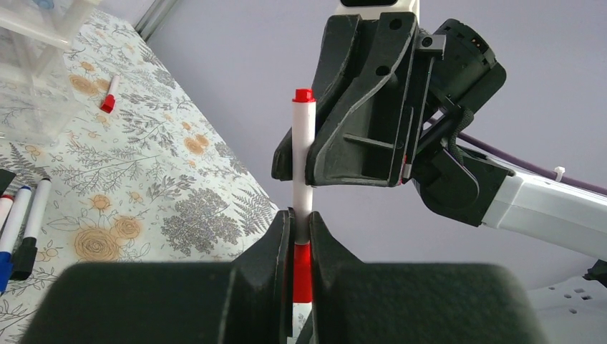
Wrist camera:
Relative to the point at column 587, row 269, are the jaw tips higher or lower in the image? Higher.
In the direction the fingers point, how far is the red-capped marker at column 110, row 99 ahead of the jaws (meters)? 0.288m.
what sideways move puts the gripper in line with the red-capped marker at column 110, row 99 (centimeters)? 28.2cm to the left.
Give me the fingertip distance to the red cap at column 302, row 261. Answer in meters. 0.023m.
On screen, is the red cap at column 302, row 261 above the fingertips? No.
